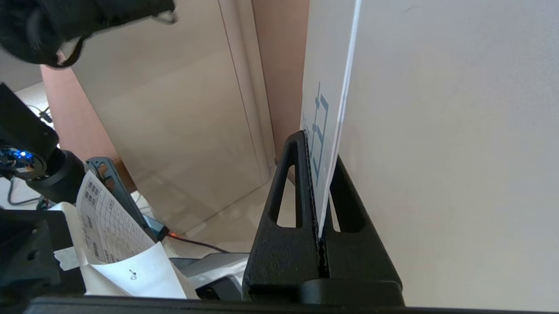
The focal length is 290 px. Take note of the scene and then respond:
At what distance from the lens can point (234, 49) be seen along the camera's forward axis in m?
0.647

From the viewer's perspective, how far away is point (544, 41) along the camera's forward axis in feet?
0.840

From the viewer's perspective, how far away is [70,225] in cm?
28.8

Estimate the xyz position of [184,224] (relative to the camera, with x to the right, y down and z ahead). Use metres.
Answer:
(-0.354, 0.251, 1.070)

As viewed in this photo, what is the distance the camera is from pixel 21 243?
0.259m

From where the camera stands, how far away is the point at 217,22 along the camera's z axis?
581mm

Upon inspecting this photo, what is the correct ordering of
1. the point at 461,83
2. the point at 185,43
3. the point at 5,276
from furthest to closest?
the point at 185,43, the point at 461,83, the point at 5,276

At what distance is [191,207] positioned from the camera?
1.019 m

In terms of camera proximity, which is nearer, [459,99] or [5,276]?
[5,276]

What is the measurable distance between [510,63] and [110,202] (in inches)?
19.63

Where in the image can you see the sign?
(325, 107)

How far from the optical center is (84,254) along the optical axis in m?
0.273

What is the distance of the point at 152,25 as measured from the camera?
55.6 centimetres

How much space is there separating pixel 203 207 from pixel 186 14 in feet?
2.250

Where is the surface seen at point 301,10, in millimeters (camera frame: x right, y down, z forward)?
(41, -277, 546)

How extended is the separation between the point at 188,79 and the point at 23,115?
0.303m

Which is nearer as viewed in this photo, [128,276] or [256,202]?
[128,276]

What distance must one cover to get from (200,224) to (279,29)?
78.4 cm
